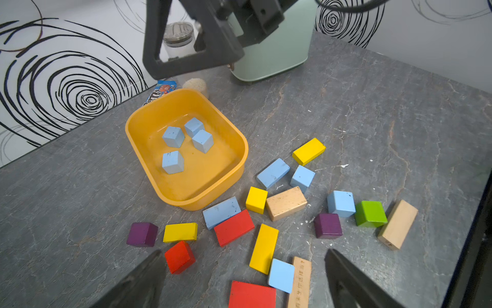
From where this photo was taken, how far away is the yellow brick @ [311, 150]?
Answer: Approx. 34.2 centimetres.
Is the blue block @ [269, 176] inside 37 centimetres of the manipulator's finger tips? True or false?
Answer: True.
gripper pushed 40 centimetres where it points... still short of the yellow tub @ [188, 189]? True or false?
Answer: False.
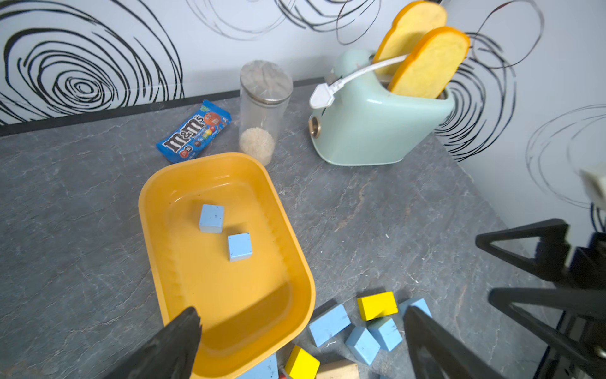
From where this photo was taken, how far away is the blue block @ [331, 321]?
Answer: Approx. 30.6 centimetres.
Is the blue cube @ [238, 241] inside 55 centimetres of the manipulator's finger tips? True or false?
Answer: True.
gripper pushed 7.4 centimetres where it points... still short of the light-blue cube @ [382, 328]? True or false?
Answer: True.
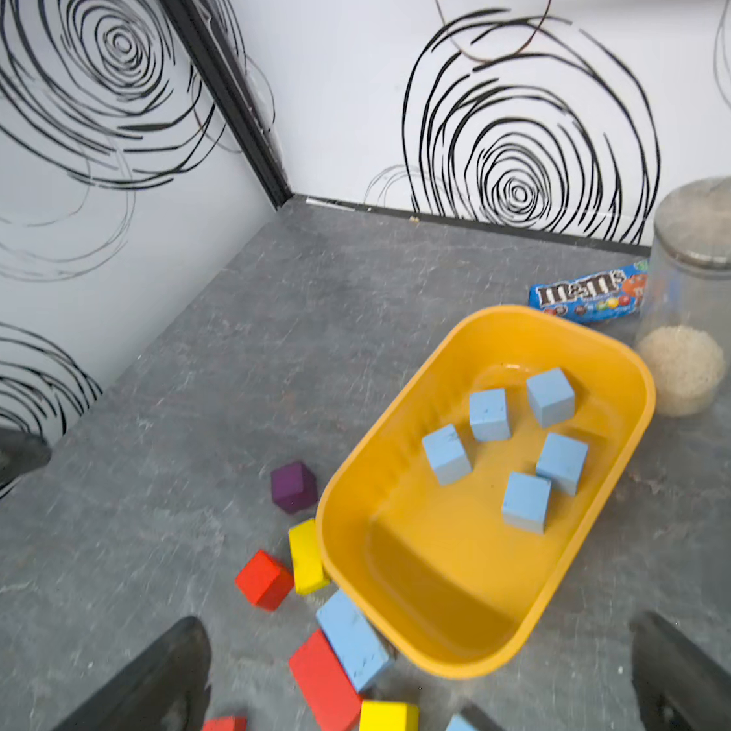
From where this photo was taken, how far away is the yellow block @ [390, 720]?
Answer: Approx. 26.1 centimetres.
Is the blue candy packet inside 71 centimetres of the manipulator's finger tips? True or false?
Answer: True.
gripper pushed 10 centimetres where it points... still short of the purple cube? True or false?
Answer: True.
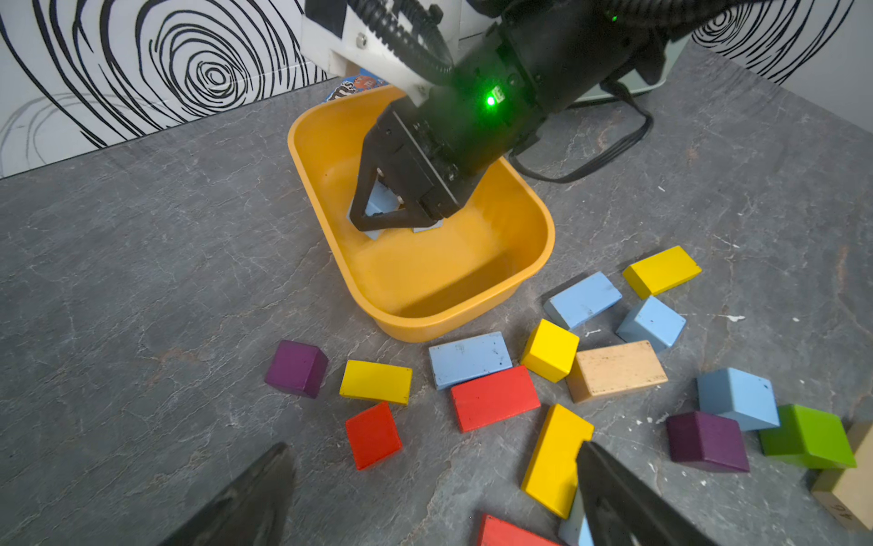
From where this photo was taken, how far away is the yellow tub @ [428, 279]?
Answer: Approx. 28.1 centimetres.
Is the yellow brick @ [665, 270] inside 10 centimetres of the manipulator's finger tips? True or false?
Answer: False.
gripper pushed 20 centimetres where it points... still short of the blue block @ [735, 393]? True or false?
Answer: False.
